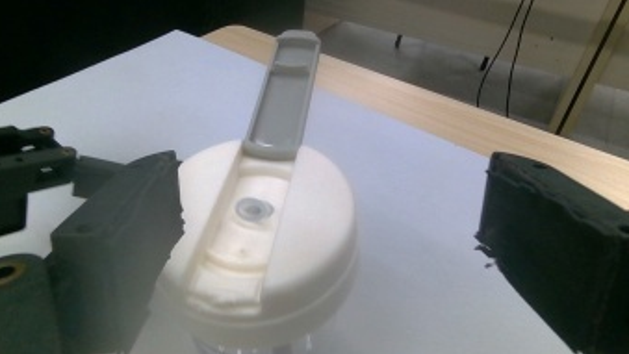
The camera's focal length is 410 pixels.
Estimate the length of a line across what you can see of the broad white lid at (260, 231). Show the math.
Physical size ~ 7.3 cm
Edge pixels: (251, 346), (266, 160)
Apparent size = sqrt((266 - 251)**2 + (346 - 160)**2) = 187 px
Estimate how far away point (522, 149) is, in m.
0.378
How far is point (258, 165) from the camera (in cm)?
17.4
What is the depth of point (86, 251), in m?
0.062
